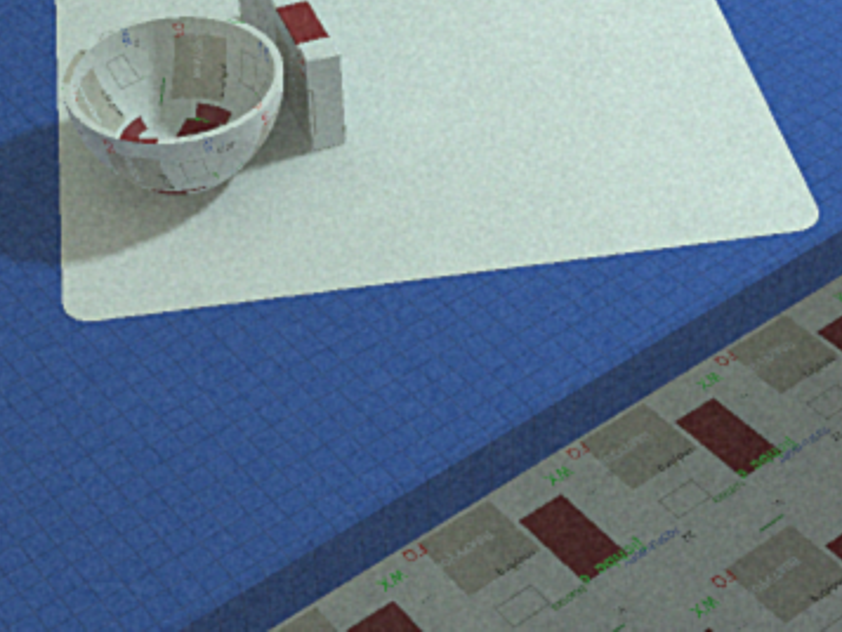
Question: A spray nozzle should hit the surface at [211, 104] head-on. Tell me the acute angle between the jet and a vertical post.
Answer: 51 deg

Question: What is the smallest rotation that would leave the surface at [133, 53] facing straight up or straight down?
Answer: 76 deg

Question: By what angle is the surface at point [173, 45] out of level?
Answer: 75 deg

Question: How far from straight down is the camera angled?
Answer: 46 deg

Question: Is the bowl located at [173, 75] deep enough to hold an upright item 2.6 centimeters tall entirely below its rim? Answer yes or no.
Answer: yes

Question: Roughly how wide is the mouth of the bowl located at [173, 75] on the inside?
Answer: 7.7 centimeters

